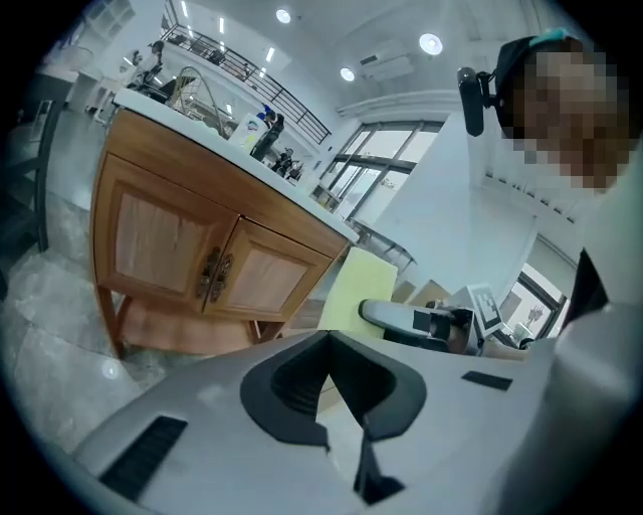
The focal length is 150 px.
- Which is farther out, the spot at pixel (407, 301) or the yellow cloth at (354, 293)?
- The spot at pixel (407, 301).
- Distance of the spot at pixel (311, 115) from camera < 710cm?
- Yes.
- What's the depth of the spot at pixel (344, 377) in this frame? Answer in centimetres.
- 8.4cm.
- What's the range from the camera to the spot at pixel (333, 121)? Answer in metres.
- 4.711m.
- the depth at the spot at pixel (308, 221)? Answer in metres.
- 0.340m.
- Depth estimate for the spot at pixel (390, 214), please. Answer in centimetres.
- 260.4cm.
